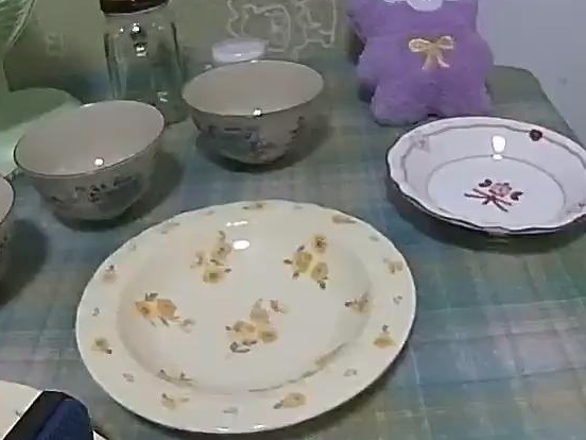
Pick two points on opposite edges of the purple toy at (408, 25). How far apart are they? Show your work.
Actual size ≈ 12.2 cm
Edges: (358, 33), (477, 14)
Apparent size = √((477 - 358)² + (33 - 14)²) = 121 px
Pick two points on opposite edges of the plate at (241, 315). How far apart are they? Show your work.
Actual size ≈ 20.1 cm
Edges: (79, 341), (415, 293)
Apparent size = √((415 - 79)² + (341 - 293)²) = 339 px
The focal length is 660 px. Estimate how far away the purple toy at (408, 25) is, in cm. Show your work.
Depth = focal length × actual size / apparent size = 660 × 12.2 / 121 = 66.5 cm
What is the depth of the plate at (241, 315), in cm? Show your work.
Depth = focal length × actual size / apparent size = 660 × 20.1 / 339 = 39.1 cm
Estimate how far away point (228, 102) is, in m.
0.59
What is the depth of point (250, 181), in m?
0.56
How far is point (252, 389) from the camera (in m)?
0.35
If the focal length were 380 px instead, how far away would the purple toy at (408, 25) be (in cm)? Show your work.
Depth = focal length × actual size / apparent size = 380 × 12.2 / 121 = 38.3 cm
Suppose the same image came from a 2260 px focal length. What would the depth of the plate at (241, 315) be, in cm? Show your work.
Depth = focal length × actual size / apparent size = 2260 × 20.1 / 339 = 134.0 cm
